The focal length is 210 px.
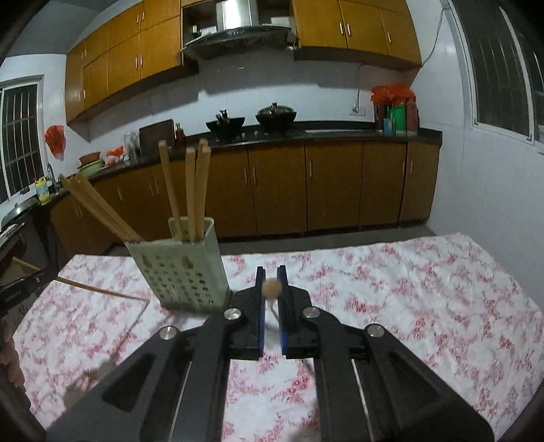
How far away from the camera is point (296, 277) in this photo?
1.211 feet

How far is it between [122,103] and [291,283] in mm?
2497

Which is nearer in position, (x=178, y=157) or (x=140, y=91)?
(x=178, y=157)

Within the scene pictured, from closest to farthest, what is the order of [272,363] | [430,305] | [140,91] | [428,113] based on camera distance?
[272,363]
[430,305]
[428,113]
[140,91]

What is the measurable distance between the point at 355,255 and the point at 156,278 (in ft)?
1.23

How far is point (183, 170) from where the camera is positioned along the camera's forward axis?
4.531ft

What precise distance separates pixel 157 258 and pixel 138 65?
6.231 feet

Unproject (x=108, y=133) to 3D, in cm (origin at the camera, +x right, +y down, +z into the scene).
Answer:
(-187.9, -102.7, 171.8)

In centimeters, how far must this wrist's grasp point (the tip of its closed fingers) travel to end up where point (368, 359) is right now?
8.1

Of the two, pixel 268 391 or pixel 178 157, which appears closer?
pixel 268 391

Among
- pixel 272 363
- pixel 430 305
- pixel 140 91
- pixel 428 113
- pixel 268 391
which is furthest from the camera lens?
pixel 140 91

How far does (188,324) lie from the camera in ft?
0.93

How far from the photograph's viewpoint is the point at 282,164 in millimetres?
1362

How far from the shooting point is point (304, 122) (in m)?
1.72

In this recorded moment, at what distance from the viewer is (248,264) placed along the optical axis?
41.5 centimetres

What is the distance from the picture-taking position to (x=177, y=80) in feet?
5.02

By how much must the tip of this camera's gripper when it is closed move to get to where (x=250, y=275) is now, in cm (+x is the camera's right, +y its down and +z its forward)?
(-4.0, 6.3, 25.4)

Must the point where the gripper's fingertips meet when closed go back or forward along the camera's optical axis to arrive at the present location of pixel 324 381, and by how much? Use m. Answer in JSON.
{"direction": "back", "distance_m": 0.083}

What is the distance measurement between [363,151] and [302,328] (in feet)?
4.84

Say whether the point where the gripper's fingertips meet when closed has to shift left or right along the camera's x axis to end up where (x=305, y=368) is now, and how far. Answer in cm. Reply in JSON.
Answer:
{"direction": "right", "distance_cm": 4.2}

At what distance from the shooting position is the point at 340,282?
1.131ft

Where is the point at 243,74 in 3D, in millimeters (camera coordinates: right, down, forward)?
(-240, -1324, 1536)

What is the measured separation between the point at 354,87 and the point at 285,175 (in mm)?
1173

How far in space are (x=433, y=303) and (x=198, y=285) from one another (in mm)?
381

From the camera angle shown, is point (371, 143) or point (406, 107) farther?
point (406, 107)

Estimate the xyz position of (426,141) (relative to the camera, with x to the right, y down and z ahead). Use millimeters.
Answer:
(1220, -627, 1214)

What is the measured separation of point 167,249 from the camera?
239 millimetres
